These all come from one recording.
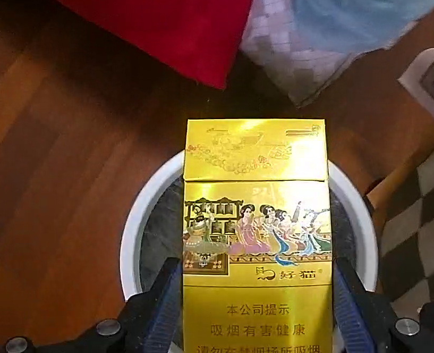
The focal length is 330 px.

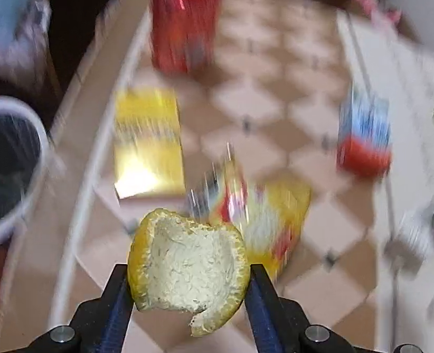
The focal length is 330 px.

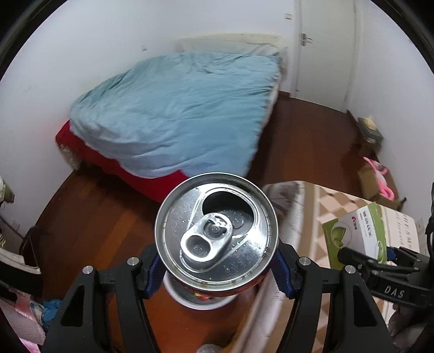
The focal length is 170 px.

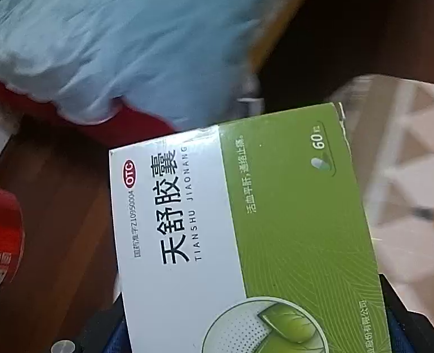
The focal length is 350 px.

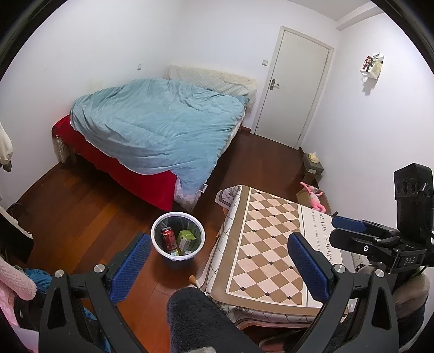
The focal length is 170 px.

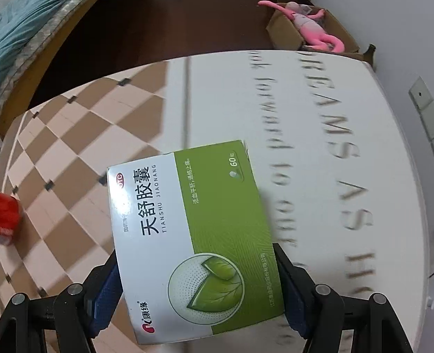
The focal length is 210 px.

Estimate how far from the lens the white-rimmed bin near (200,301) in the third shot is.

Approximately 424 millimetres

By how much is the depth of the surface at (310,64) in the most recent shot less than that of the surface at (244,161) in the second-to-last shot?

1749 millimetres

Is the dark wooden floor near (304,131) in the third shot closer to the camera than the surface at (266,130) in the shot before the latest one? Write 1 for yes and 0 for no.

1

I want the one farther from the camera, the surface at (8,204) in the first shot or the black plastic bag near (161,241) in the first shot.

The surface at (8,204) in the first shot

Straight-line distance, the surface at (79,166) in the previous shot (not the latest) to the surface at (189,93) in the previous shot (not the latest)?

Approximately 1540 millimetres

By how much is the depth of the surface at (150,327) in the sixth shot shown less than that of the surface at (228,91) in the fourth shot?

379 millimetres

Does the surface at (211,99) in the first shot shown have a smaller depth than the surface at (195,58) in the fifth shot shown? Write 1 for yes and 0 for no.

1

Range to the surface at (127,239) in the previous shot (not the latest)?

Approximately 892 millimetres

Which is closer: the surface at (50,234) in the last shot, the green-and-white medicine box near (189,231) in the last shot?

The green-and-white medicine box near (189,231) in the last shot

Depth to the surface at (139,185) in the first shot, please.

Approximately 586 millimetres

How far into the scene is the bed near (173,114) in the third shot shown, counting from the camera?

Approximately 510 millimetres

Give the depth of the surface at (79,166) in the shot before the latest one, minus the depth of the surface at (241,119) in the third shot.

755 millimetres

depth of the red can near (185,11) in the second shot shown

Approximately 256 millimetres

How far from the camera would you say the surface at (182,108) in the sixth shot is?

Approximately 191 millimetres

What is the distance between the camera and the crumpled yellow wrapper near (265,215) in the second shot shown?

Approximately 227 millimetres

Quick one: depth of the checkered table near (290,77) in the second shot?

Approximately 362 millimetres

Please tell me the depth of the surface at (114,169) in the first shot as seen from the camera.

Approximately 590 millimetres

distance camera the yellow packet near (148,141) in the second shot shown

Approximately 276 millimetres

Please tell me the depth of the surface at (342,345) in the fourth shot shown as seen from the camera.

Approximately 72 millimetres

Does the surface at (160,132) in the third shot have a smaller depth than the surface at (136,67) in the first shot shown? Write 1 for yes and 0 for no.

1

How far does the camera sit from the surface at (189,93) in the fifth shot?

Approximately 1844 millimetres

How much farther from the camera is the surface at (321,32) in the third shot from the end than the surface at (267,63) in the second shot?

689 millimetres

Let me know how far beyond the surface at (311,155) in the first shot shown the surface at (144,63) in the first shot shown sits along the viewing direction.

Approximately 533 millimetres

